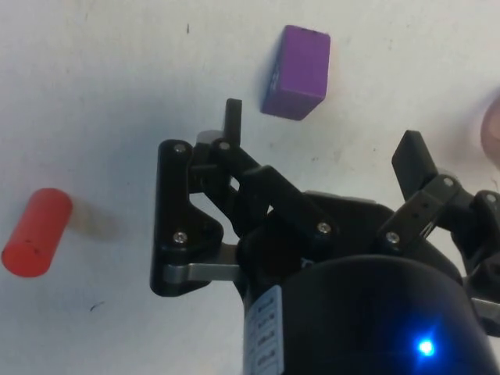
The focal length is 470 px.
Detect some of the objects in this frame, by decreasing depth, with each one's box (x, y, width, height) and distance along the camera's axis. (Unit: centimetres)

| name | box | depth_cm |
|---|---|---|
| red cylinder | [2, 188, 71, 89] | 28.6 |
| purple block | [262, 25, 68, 95] | 27.7 |

